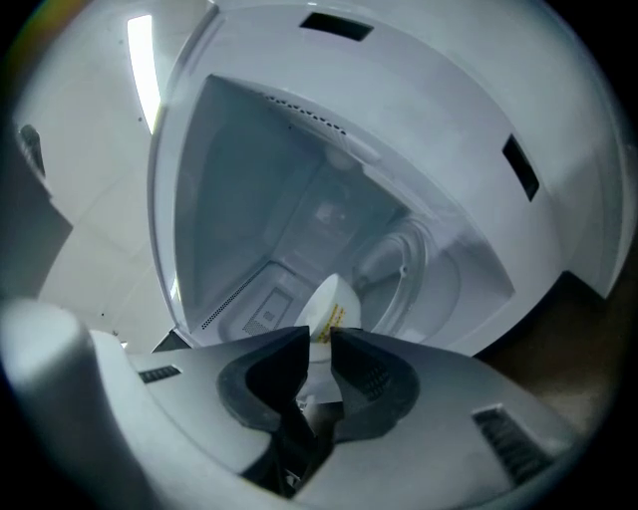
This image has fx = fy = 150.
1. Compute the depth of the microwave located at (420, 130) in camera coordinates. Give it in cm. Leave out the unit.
3
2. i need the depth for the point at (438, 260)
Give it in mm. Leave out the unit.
101
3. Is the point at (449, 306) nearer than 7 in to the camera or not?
Yes.
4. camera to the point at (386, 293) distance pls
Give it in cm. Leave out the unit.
15
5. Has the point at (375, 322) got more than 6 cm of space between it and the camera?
Yes.
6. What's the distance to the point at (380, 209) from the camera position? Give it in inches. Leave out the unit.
11
